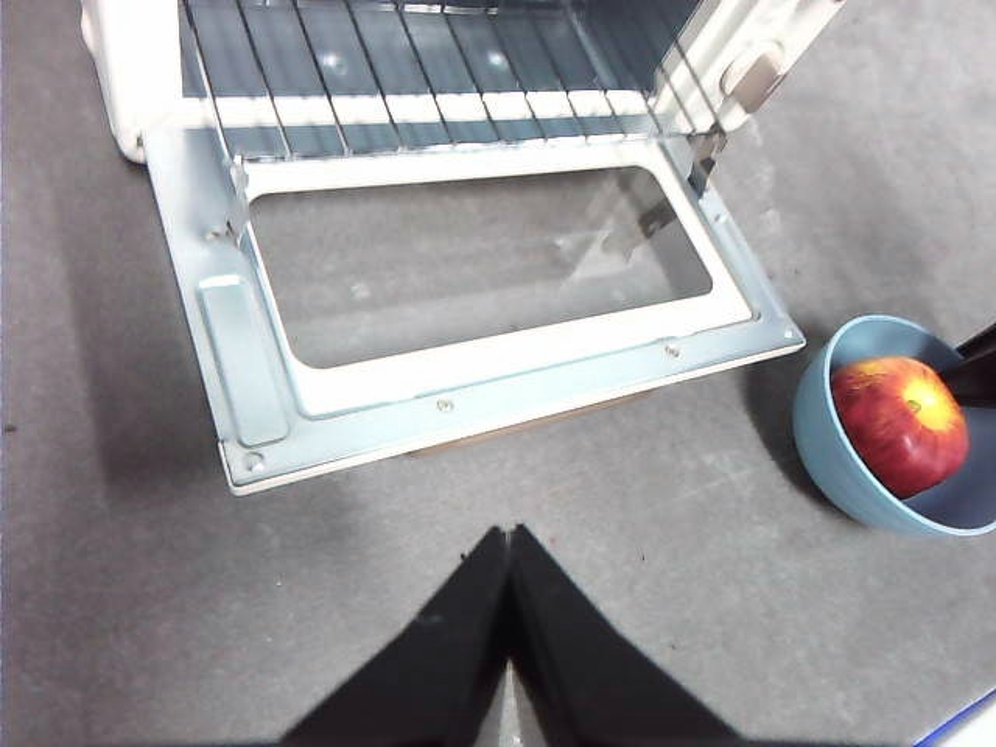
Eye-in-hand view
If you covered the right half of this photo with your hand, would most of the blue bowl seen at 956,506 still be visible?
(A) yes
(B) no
B
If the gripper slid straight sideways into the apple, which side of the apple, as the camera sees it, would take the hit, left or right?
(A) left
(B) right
A
